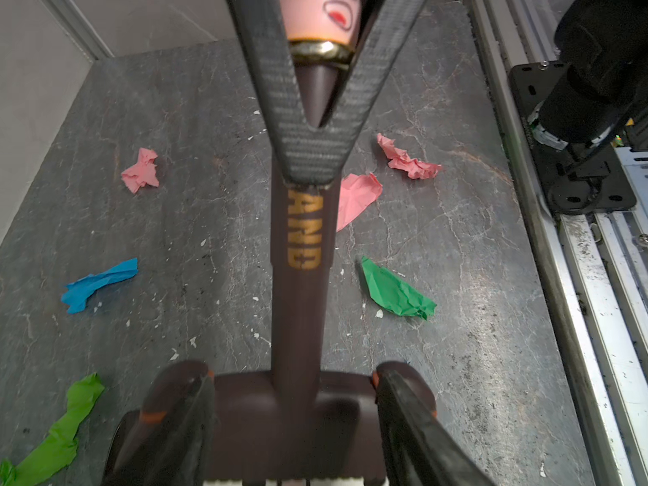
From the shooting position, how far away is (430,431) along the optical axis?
2.82 inches

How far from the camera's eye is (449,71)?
40.4 centimetres

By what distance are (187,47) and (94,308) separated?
45.8cm

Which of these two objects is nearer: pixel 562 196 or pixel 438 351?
pixel 438 351

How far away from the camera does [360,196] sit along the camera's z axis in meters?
0.34

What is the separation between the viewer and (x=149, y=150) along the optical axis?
1.293ft

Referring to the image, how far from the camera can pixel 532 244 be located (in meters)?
0.32

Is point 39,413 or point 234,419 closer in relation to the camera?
point 234,419

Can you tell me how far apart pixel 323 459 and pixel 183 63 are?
594 mm

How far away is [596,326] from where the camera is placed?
277mm

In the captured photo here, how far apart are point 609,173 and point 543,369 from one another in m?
0.20

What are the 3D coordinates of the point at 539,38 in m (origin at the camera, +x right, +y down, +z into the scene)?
(0.288, -0.258, 0.403)

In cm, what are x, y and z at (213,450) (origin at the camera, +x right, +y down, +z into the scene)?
(-4.3, 7.5, 10.8)

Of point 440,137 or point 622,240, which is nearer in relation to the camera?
point 622,240

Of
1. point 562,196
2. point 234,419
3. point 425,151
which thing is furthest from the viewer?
point 425,151

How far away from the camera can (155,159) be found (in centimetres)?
40.7

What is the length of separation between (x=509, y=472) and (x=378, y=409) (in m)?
0.23

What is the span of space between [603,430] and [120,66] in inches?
32.06

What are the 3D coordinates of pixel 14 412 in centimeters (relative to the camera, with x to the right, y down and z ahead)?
(-35.0, 18.0, 29.2)

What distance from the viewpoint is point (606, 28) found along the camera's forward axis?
0.24 meters

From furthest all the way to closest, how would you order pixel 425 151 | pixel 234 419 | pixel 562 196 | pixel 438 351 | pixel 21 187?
pixel 21 187 → pixel 425 151 → pixel 562 196 → pixel 438 351 → pixel 234 419

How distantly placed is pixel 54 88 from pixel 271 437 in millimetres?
697

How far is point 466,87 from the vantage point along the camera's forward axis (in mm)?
391
